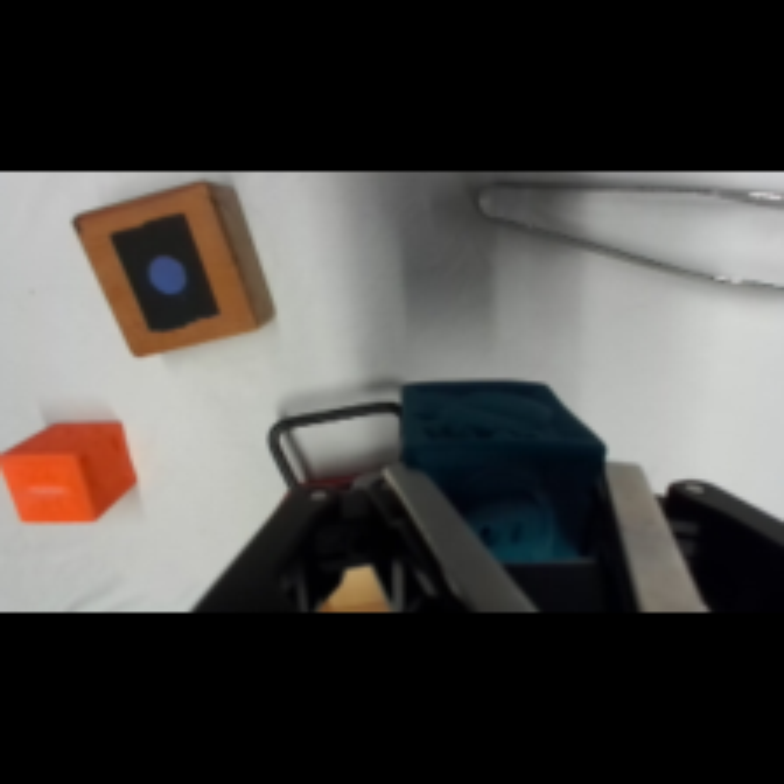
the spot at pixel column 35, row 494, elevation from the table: 50 millimetres
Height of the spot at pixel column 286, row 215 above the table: 0 millimetres
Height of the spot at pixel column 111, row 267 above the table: 37 millimetres
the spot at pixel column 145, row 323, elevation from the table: 36 millimetres
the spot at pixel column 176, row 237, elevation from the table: 37 millimetres
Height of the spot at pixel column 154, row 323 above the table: 36 millimetres
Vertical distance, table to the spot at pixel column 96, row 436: 21 millimetres
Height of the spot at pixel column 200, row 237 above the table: 36 millimetres
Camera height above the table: 296 millimetres
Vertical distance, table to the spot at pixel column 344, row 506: 202 millimetres
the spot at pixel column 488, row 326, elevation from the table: 0 millimetres
